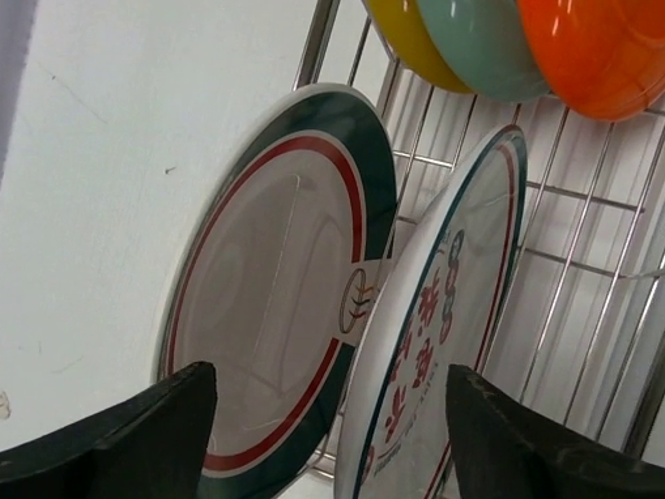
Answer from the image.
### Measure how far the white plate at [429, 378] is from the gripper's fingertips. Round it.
around 5 inches

